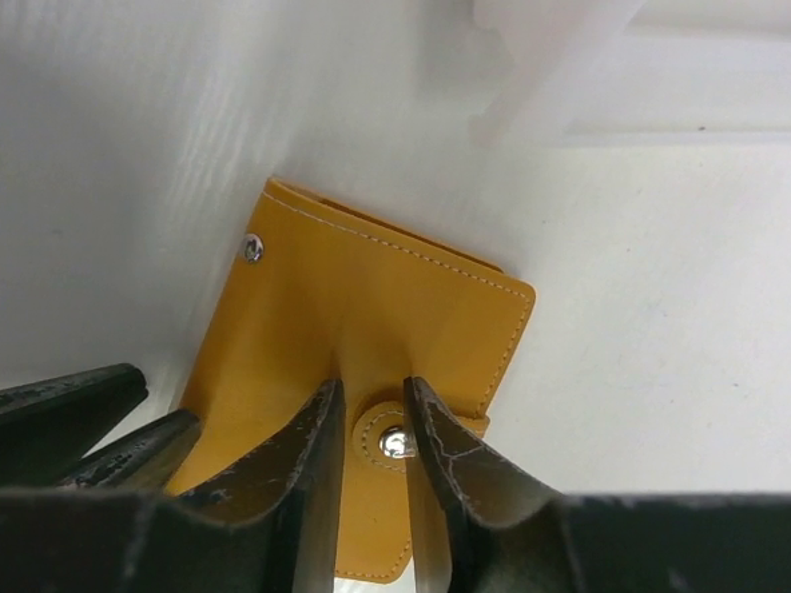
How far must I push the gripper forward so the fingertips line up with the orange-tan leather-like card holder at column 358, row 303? roughly 12 mm
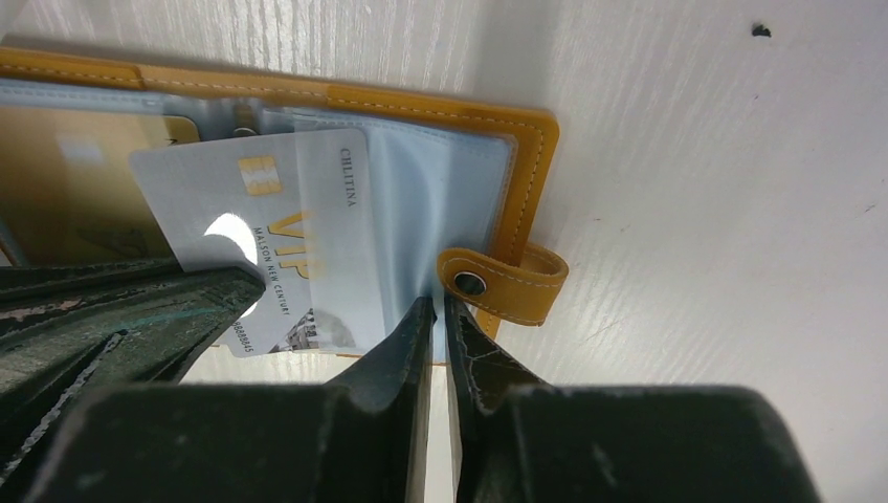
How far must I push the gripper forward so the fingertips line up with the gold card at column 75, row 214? roughly 6 mm
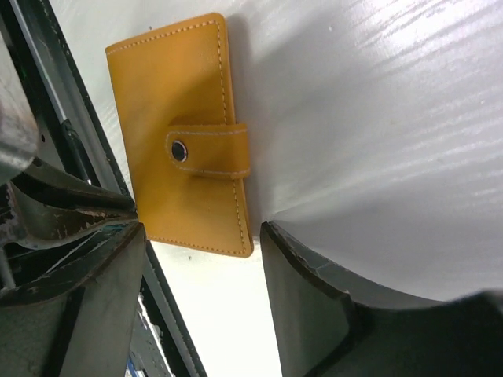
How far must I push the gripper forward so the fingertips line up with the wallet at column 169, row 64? roughly 52 mm
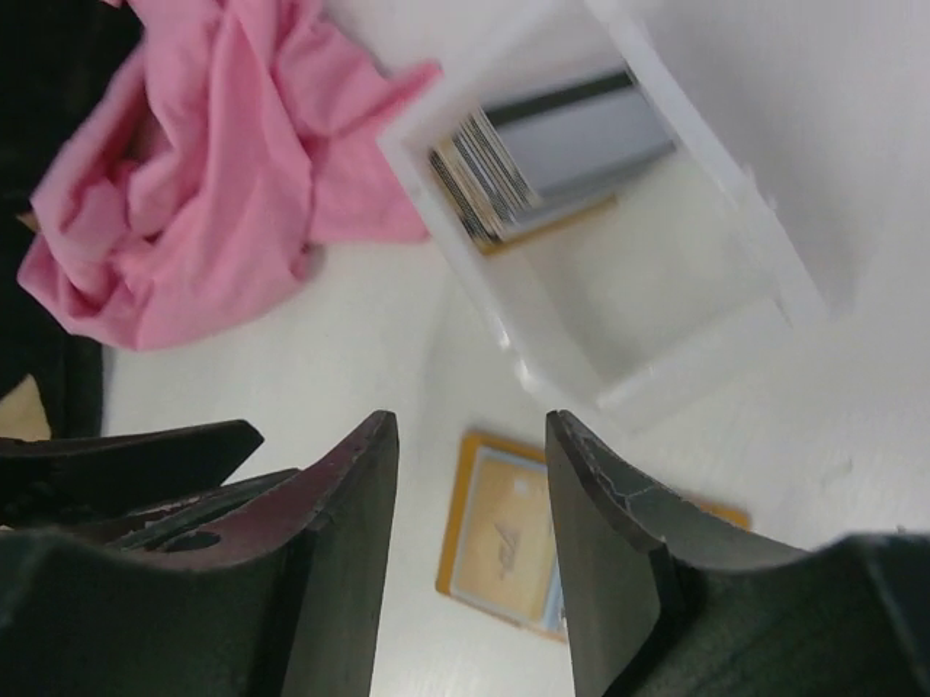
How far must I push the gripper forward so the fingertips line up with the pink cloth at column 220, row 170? roughly 248 mm
